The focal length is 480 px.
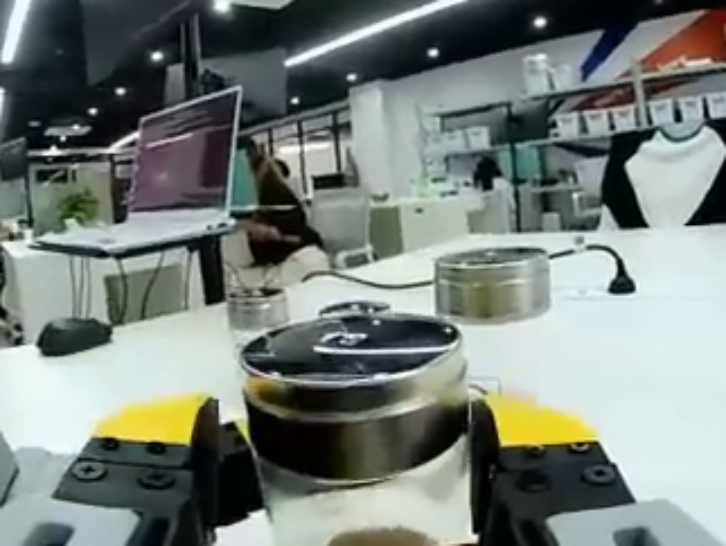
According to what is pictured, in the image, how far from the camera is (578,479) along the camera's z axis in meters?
0.07

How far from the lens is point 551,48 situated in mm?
5037

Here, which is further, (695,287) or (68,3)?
(68,3)

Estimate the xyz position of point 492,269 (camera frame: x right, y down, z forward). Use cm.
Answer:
(5.4, 0.0, 19.5)

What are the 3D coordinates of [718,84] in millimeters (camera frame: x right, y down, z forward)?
(3633, -1688, 3539)

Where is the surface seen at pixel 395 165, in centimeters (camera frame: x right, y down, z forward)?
(42.3, -136.5, 598.6)

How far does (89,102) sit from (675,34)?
6.94m

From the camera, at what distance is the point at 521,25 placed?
16.225ft

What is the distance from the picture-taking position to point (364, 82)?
5851mm

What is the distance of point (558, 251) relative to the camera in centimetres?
87.9

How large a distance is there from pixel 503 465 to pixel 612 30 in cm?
591.9

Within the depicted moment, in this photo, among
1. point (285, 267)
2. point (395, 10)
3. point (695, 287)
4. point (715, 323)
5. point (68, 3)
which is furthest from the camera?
point (395, 10)

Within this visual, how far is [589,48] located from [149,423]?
5.96m

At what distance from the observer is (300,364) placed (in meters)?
0.11

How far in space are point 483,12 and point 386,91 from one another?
1.74m

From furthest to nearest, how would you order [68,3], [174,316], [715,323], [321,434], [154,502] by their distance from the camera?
[68,3], [174,316], [715,323], [321,434], [154,502]

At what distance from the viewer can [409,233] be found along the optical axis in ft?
12.27

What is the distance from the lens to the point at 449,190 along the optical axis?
447.1 cm

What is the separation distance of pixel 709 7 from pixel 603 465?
5.72 metres

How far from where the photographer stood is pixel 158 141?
0.92m

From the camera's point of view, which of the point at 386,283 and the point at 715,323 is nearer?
the point at 715,323

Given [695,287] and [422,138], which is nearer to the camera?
[695,287]

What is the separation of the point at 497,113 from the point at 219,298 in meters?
3.63
